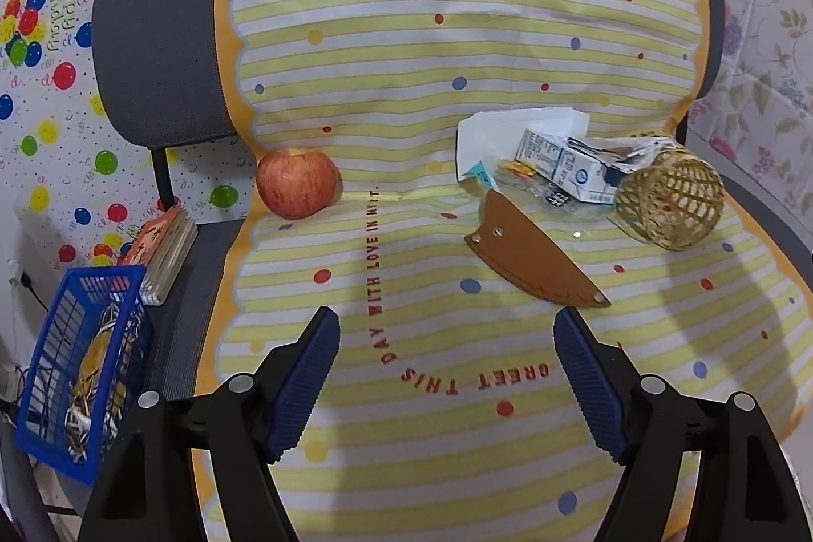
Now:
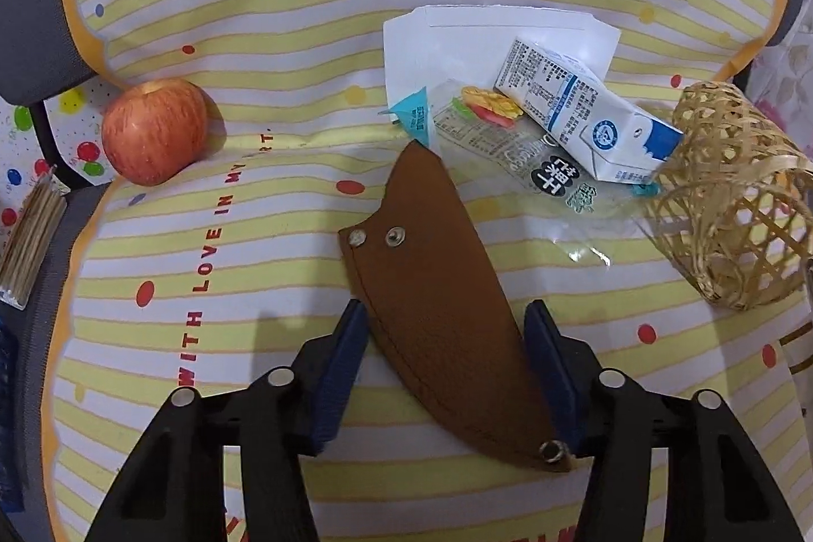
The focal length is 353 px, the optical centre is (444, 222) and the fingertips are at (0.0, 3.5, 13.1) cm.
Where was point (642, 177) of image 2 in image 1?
[604, 197]
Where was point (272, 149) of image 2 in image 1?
[380, 200]
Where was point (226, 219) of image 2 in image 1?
[378, 232]
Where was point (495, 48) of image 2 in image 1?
[515, 135]
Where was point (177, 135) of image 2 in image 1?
[325, 184]
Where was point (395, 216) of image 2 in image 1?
[494, 222]
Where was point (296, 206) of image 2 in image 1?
[424, 224]
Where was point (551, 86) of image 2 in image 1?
[550, 155]
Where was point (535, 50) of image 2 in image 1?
[538, 135]
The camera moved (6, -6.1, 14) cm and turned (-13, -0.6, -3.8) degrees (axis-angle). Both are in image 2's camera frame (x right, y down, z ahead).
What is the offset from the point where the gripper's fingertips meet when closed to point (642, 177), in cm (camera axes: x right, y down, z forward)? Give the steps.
In image 1: (604, 197)
Lens distortion: too large to triangulate
Estimated depth ≈ 16.7 cm
Right of the camera ≈ 10.6 cm
Down from the camera ≈ -2.4 cm
Offset = (right, down, depth) - fingertips = (10.6, -2.4, 16.7) - (0.0, 3.5, 13.1) = (10.6, -5.9, 3.6) cm
Between the fingers? no
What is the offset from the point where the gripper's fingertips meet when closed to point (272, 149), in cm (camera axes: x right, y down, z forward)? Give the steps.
In image 1: (380, 200)
Lens distortion: too large to triangulate
Estimated depth ≈ 21.9 cm
Right of the camera ≈ -11.9 cm
Down from the camera ≈ -5.0 cm
Offset = (right, down, depth) - fingertips = (-11.9, -5.0, 21.9) - (0.0, 3.5, 13.1) = (-11.9, -8.5, 8.8) cm
Between the fingers? no
